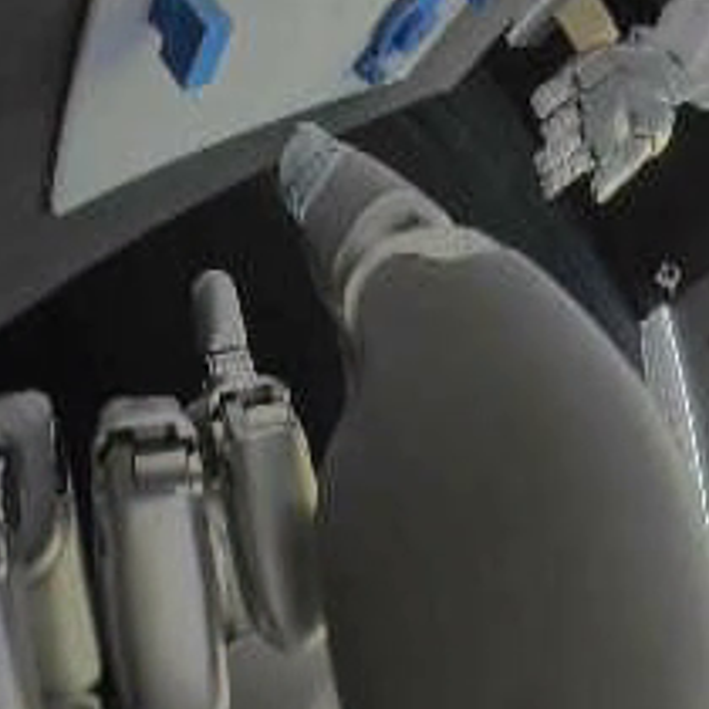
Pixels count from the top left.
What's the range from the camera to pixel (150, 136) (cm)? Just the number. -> 18.2
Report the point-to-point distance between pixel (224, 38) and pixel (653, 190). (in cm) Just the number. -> 307.6
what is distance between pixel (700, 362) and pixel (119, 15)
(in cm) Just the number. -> 273.4
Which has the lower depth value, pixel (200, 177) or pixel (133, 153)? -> pixel (133, 153)
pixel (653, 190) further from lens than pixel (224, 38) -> Yes
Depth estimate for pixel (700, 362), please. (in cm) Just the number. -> 204.5
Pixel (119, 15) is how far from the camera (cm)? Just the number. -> 11.4
